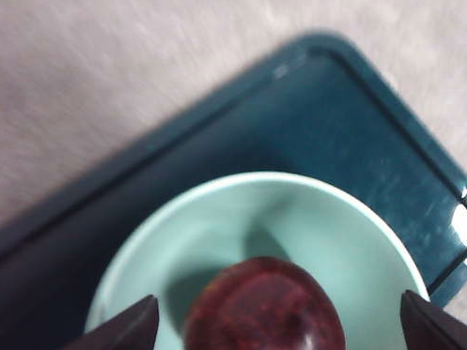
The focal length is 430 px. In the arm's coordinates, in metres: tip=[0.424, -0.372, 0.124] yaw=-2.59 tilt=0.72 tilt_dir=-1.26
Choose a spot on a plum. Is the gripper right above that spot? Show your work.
Plum: pixel (263, 341)
Spot straight below the gripper: (267, 313)
Gap right in the image ≈ -0.002 m
Gap up in the image ≈ -0.009 m
Image right, in the arm's axes = (cos(yaw), sin(yaw)) = (cos(-2.59), sin(-2.59)) = (-0.852, -0.524)
Image up, in the arm's axes = (-sin(yaw), cos(yaw)) = (0.524, -0.852)
Move = gap right · image right + gap up · image up = -0.002 · (-0.852, -0.524) + (-0.009) · (0.524, -0.852) = (-0.003, 0.009) m
New position = tip + move = (0.424, -0.372) + (-0.003, 0.009) = (0.421, -0.363) m
Distance to move = √((-0.003)² + 0.009²) = 0.009 m
Lined up (within 0.02 m)? 0.009 < 0.02, so yes
